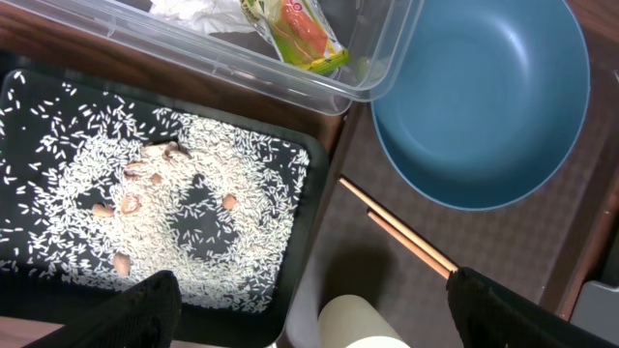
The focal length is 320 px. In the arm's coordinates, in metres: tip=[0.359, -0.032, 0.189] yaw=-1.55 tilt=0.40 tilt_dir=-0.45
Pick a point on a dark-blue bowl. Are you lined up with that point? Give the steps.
Dark-blue bowl: pixel (480, 112)
Where the gripper would land: (269, 189)
Gap right in the picture ≈ 0.208 m
Gap up in the picture ≈ 0.075 m
Picture right, in the arm's axes = (cos(yaw), sin(yaw)) = (cos(-1.55), sin(-1.55)) = (0.021, -1.000)
Picture up, in the arm's axes = (-sin(yaw), cos(yaw)) = (1.000, 0.021)
Move = gap right × picture right + gap up × picture up = 0.208 × (0.021, -1.000) + 0.075 × (1.000, 0.021) = (0.079, -0.206) m
New position = tip + move = (0.359, -0.032) + (0.079, -0.206) = (0.438, -0.238) m
Length of the move = √(0.079² + (-0.206)²) = 0.221 m
Lined up (within 0.02 m)? 0.221 ≥ 0.02, so no
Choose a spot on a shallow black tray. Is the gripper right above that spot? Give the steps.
Shallow black tray: pixel (42, 300)
Where the gripper would land: (269, 189)
Gap right in the picture ≈ -0.187 m
Gap up in the picture ≈ -0.087 m
Picture right, in the arm's axes = (cos(yaw), sin(yaw)) = (cos(-1.55), sin(-1.55)) = (0.021, -1.000)
Picture up, in the arm's axes = (-sin(yaw), cos(yaw)) = (1.000, 0.021)
Move = gap right × picture right + gap up × picture up = -0.187 × (0.021, -1.000) + (-0.087) × (1.000, 0.021) = (-0.091, 0.185) m
New position = tip + move = (0.359, -0.032) + (-0.091, 0.185) = (0.268, 0.153) m
Length of the move = √((-0.091)² + 0.185²) = 0.206 m
Lined up (within 0.02 m)? 0.206 ≥ 0.02, so no
